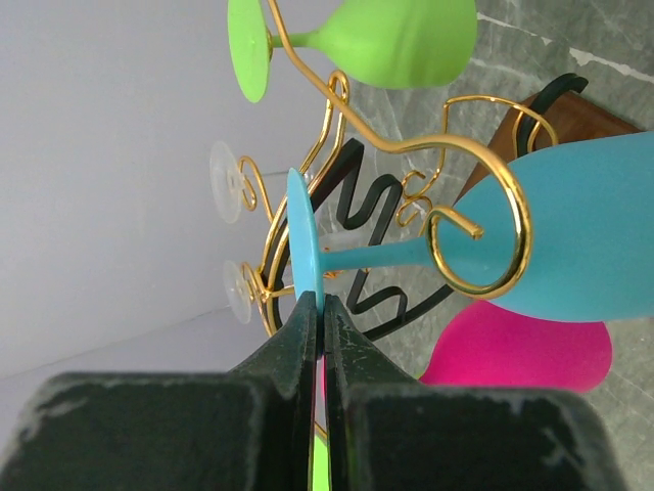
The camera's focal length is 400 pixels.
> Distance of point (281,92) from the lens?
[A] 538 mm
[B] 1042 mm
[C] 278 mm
A
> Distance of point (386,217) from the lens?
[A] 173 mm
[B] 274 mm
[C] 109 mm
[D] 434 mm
B
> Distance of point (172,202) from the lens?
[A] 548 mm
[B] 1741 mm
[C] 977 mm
A
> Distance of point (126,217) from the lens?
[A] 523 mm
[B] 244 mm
A
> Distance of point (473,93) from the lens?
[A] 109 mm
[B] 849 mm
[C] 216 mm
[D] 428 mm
D
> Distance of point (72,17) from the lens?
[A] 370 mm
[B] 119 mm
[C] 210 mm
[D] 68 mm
A
